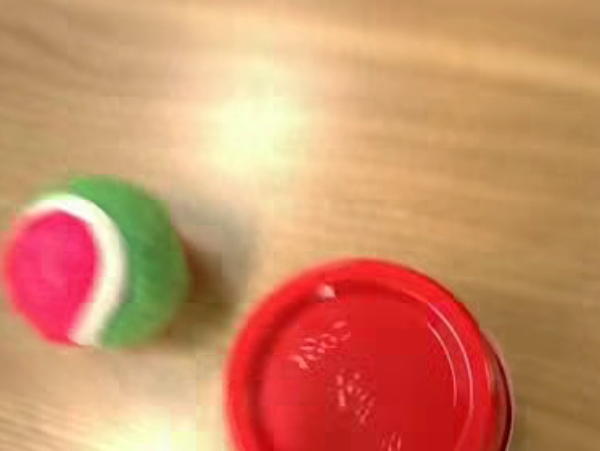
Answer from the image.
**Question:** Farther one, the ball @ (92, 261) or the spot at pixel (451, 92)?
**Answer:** the spot at pixel (451, 92)

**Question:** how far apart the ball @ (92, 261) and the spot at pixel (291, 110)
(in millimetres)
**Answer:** approx. 116 mm

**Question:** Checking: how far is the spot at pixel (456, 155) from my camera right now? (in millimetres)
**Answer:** approx. 268 mm

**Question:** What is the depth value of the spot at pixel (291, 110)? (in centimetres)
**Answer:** approx. 29.0 cm

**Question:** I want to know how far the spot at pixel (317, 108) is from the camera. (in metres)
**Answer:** approx. 0.288 m

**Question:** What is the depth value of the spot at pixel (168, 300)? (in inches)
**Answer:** approx. 9.5 in

